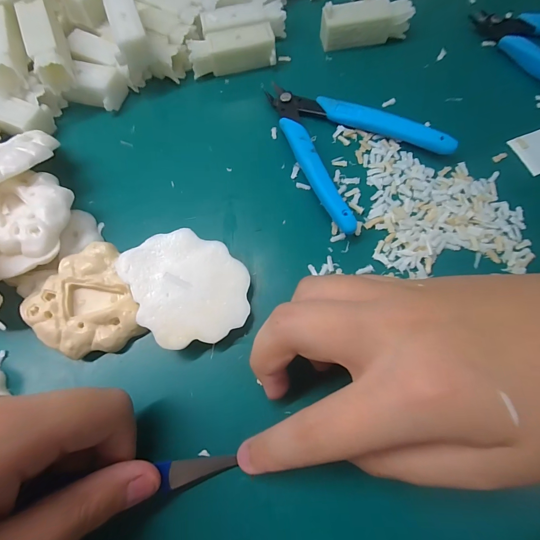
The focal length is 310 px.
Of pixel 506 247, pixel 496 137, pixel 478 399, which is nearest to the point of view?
pixel 478 399

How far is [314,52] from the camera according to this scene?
23.8 centimetres

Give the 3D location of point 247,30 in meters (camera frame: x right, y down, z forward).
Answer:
(-0.016, -0.169, 0.222)

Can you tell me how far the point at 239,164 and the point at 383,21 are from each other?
14.7 cm

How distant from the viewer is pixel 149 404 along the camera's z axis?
0.157 m

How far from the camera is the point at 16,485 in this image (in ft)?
0.316

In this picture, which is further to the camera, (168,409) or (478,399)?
(168,409)

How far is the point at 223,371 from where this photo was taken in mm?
162

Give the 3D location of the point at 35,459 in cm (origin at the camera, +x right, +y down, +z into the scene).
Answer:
(-7.7, 6.2, 10.0)

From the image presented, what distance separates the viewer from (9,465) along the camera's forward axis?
3.63 inches

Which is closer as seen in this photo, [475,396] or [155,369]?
[475,396]

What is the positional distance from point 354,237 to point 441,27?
0.191m

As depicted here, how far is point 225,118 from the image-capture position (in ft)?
0.725

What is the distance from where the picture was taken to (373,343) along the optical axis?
0.110 meters

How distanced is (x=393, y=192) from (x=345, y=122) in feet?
0.194

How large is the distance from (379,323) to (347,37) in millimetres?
221

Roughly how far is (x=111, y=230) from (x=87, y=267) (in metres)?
0.036

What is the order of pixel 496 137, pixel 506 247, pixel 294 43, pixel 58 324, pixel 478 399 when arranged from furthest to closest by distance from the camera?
pixel 294 43, pixel 496 137, pixel 506 247, pixel 58 324, pixel 478 399

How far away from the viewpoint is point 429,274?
17.2cm

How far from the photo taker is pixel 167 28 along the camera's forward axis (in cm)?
22.9

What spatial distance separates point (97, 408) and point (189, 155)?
16.0cm

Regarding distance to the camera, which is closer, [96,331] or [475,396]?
[475,396]

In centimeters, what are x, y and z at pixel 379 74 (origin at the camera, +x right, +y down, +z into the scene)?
(7.9, -14.1, 22.9)
